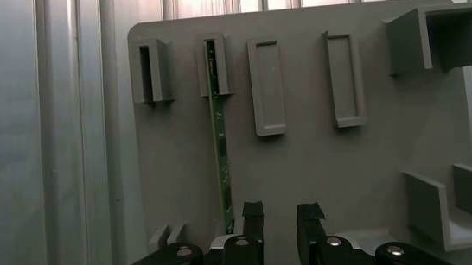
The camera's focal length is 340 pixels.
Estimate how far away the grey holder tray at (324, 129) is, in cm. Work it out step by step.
Actual span ≈ 20.5 cm
Opposite edges: (139, 161), (469, 128)
Apparent span = √((469 - 139)² + (161 - 128)²) = 332 px
Distance = focal length · actual span / apparent span = 340 · 20.5 / 332 = 21.0 cm
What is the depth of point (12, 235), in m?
0.208
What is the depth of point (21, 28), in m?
0.213
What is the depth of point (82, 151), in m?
0.212
